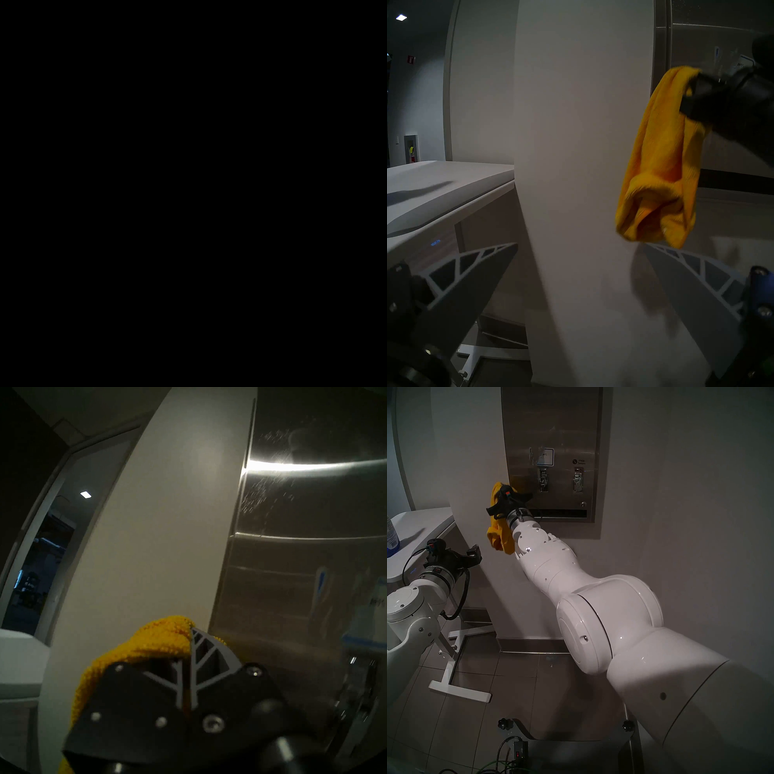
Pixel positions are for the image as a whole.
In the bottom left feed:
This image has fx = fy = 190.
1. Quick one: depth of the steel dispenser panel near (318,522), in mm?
168 mm
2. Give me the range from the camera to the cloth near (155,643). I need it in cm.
8.3 cm
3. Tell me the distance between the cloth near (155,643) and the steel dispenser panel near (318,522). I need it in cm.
17.9 cm
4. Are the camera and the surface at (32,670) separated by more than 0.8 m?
No
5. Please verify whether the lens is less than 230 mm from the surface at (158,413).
No
